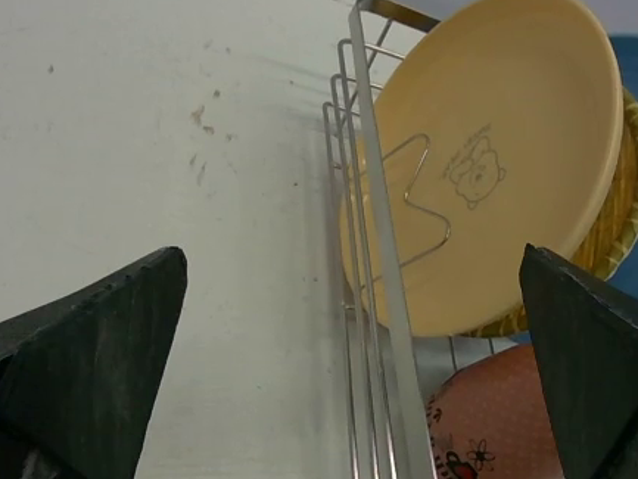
If the gripper pulled the faint bear emblem sideways toward itself, which way would the faint bear emblem slide, left or right, from the camera's view?
left
Which answer, right or left, is the true side of the gripper where the faint bear emblem sits in the camera view?
right
